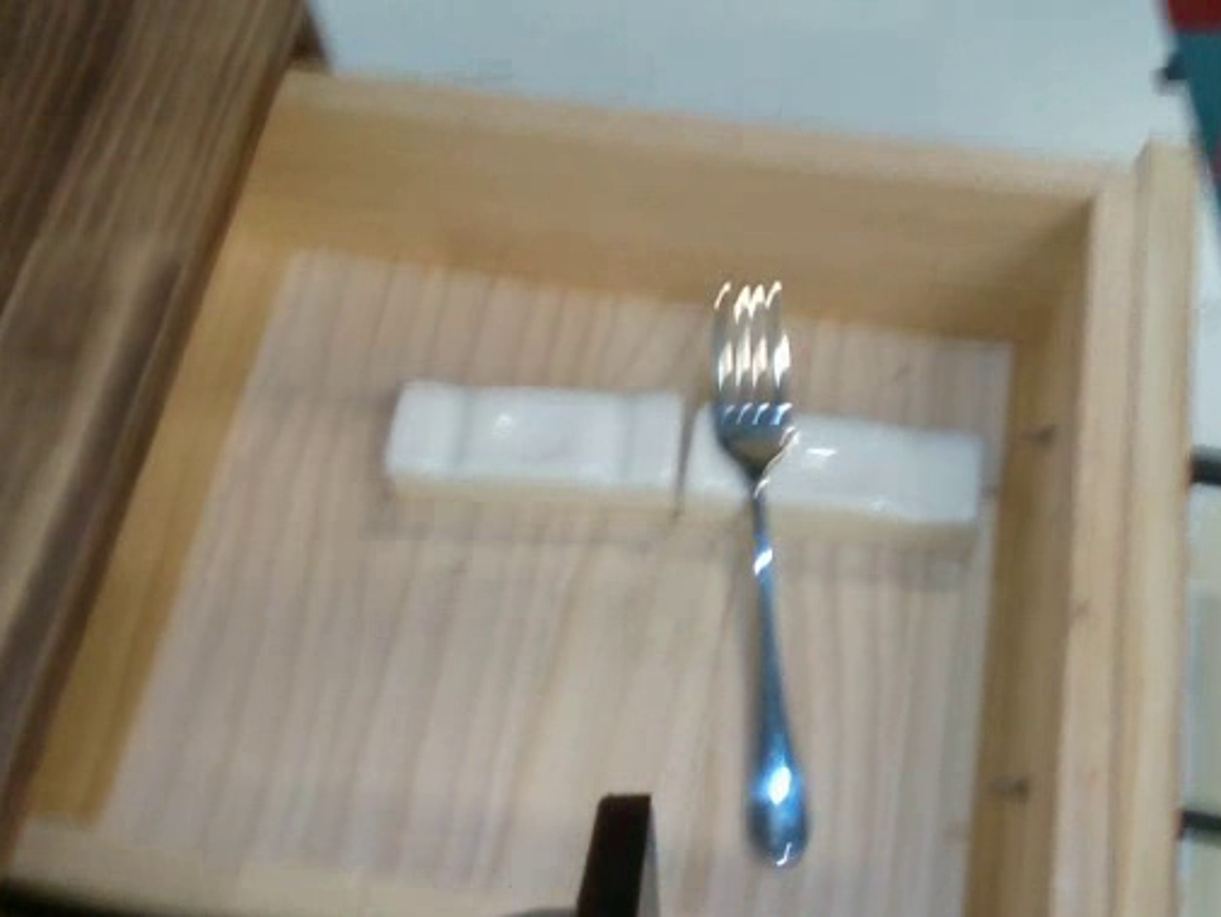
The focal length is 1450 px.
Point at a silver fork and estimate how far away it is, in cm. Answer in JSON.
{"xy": [756, 428], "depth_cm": 51.3}
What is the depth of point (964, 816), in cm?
48.1
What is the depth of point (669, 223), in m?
0.526
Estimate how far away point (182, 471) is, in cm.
53.9
